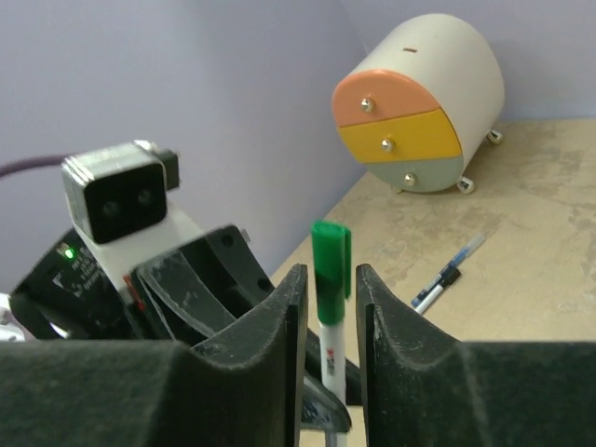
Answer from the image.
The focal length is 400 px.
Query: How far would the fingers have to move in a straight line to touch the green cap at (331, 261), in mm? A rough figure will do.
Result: 14 millimeters
